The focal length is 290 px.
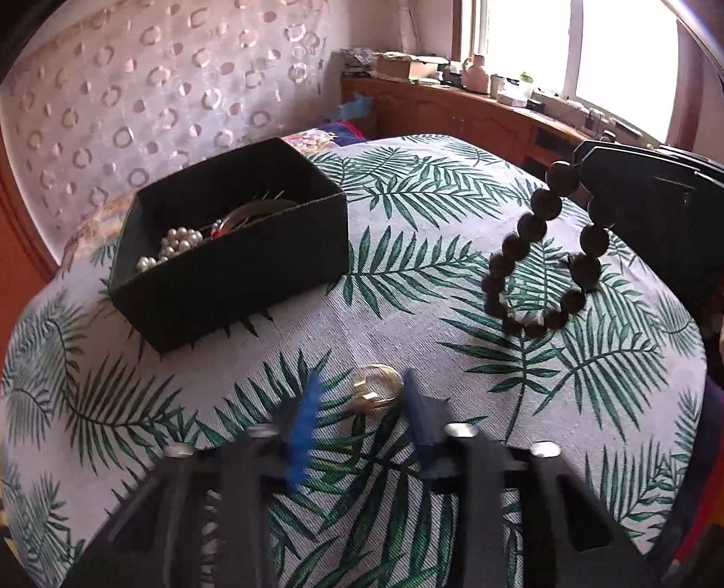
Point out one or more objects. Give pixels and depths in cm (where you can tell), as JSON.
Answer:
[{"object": "gold ring", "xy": [377, 389]}, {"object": "black box", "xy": [233, 269], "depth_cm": 12.6}, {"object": "wooden cabinet", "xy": [455, 111], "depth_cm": 116.7}, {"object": "bracelet", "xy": [543, 250]}]

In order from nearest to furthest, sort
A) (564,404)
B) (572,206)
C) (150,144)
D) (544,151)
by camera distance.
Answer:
(564,404)
(572,206)
(544,151)
(150,144)

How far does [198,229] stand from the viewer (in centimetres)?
20.3

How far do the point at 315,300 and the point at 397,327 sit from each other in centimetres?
4.9

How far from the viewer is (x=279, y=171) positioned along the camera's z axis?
205 mm

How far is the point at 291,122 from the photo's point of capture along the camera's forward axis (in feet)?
5.73

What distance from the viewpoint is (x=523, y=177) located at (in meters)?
0.28

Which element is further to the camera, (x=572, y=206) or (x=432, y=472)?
(x=572, y=206)

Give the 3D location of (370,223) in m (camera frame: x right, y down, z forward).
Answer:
(0.006, -0.053, 0.210)

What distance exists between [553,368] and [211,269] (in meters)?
0.18

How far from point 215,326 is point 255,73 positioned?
2029 millimetres

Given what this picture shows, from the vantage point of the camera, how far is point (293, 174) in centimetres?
18.9

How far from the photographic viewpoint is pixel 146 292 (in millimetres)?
104

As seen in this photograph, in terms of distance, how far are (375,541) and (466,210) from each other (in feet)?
0.78

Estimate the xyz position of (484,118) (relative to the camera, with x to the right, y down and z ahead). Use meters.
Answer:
(0.569, -0.827, 1.059)

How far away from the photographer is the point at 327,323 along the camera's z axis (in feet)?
0.49

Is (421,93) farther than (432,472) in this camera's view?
Yes

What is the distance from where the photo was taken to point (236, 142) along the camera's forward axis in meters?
1.65
